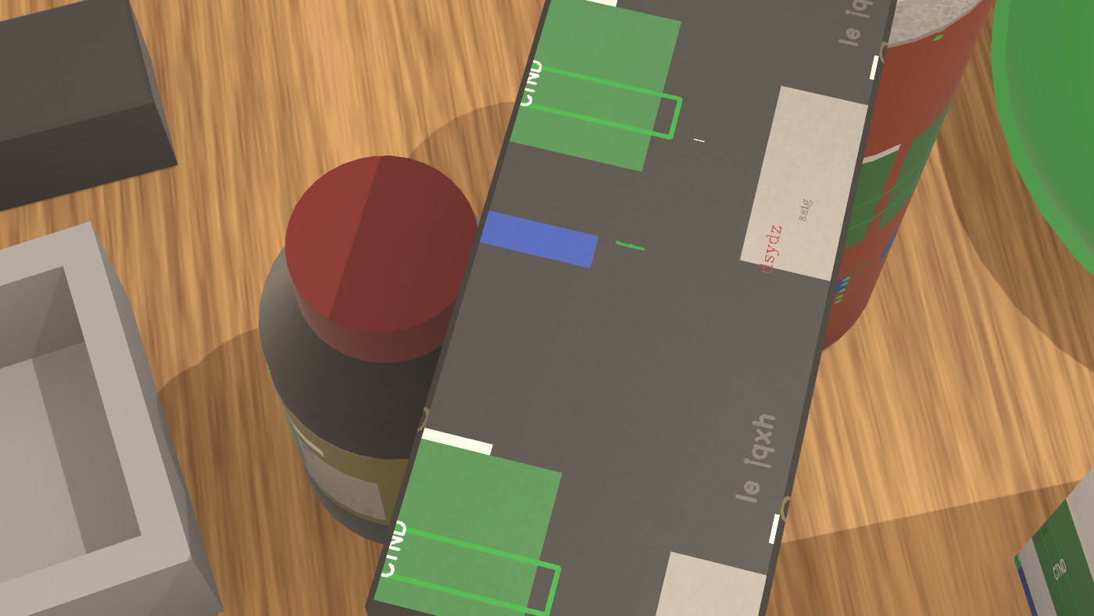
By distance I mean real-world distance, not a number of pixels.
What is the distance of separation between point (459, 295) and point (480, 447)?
0.018 m

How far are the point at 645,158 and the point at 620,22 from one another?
0.060ft

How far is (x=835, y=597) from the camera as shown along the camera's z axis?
370 millimetres

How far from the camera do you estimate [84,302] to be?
0.352 metres

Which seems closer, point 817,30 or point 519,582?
point 519,582

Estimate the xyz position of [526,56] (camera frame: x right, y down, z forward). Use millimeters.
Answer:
(-4, -55, 416)

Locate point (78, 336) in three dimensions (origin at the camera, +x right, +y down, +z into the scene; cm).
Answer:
(-9.4, 0.6, 38.3)

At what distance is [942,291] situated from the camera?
39.5cm

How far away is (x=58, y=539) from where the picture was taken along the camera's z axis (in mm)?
370

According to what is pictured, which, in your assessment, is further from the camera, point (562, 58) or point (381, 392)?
point (381, 392)

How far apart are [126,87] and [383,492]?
0.102 m

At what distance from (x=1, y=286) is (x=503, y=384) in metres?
0.172

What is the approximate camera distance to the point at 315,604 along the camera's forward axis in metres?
0.368

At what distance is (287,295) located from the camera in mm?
311

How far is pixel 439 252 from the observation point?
0.295 metres

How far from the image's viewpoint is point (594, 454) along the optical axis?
20.8cm
